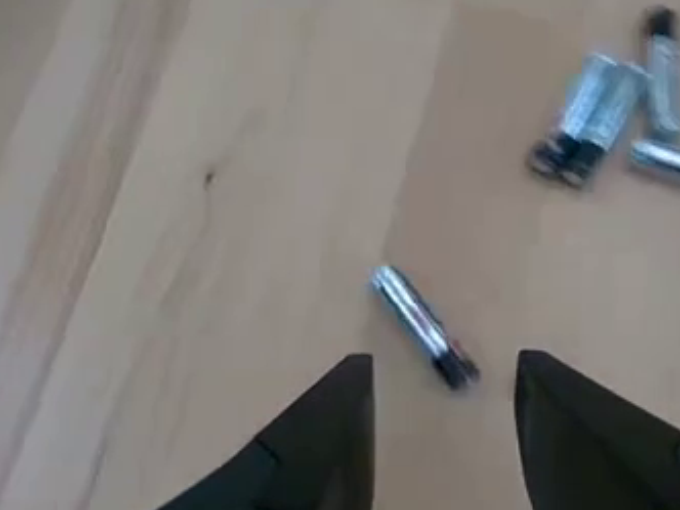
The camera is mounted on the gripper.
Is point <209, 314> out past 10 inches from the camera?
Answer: No.
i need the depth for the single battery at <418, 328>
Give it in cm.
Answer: ~19.4 centimeters.
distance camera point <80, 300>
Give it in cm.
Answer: ~21.8 centimeters.
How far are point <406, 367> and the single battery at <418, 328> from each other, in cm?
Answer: ~1.3 centimeters.
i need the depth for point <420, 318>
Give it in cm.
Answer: ~19.4 centimeters.
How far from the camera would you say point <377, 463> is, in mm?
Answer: ~190 millimeters.
